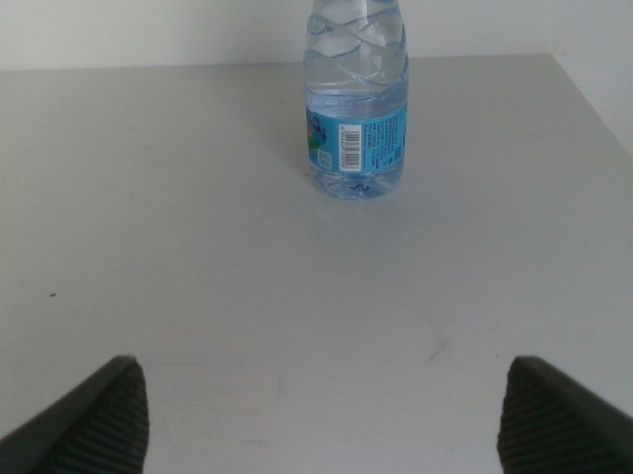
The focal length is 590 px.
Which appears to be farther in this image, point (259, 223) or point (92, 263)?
point (259, 223)

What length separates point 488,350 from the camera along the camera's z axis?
298mm

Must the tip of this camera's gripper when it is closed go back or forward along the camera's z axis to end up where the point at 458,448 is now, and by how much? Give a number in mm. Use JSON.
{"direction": "forward", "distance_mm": 135}

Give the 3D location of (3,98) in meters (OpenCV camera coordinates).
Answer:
(-0.308, -0.137, 0.574)

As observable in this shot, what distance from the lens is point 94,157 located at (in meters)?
0.47

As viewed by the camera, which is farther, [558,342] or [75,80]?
[75,80]

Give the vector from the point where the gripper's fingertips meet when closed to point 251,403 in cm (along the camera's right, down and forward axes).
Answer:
(-3.1, 4.4, 15.5)

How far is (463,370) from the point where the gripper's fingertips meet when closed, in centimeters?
18.5

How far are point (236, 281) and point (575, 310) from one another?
0.603 feet

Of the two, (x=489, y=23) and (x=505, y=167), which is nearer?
(x=505, y=167)

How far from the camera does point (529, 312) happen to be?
12.56 inches

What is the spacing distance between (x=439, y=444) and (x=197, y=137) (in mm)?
331

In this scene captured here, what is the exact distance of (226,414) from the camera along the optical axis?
26.9cm

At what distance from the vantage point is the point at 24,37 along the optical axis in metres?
0.59

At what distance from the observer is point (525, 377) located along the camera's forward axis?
0.354ft

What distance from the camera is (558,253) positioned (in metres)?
0.36

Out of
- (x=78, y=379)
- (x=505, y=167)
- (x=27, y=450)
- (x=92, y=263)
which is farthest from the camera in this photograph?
(x=505, y=167)

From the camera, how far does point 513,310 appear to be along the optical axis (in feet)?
1.05

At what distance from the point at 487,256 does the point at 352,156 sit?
0.10m

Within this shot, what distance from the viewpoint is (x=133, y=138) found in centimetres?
49.4

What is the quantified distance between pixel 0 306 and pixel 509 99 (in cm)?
43.7

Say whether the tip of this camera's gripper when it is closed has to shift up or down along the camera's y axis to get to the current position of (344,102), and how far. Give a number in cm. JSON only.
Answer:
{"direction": "up", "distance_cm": 11.6}

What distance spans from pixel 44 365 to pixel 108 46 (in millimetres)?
410

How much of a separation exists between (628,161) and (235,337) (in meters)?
0.32

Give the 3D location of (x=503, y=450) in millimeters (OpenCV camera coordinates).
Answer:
(36, 42, 119)

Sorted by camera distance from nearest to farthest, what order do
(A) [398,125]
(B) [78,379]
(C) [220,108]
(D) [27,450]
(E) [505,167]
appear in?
(D) [27,450] → (B) [78,379] → (A) [398,125] → (E) [505,167] → (C) [220,108]

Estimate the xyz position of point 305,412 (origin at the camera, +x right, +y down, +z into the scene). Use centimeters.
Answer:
(-0.5, 7.9, 26.9)
